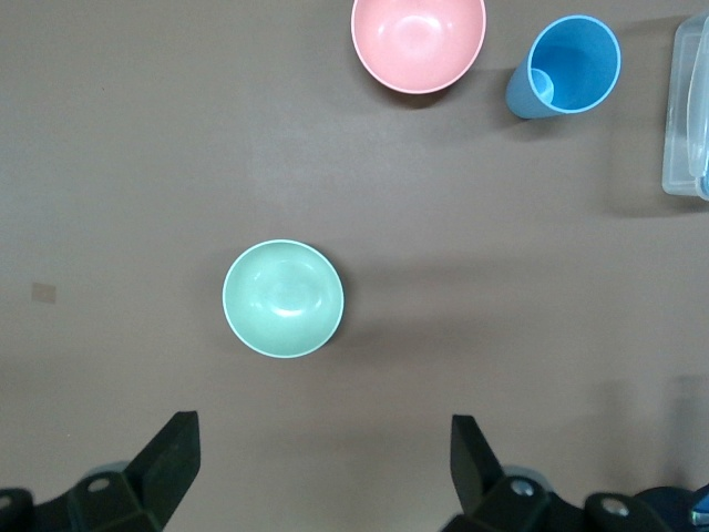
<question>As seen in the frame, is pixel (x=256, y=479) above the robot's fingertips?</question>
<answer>no</answer>
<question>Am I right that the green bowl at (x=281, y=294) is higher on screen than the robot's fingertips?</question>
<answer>yes</answer>
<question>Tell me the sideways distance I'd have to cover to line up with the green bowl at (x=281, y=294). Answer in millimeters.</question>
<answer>left: 78mm</answer>
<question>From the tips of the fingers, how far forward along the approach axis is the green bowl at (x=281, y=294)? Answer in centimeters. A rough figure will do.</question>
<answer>36cm</answer>
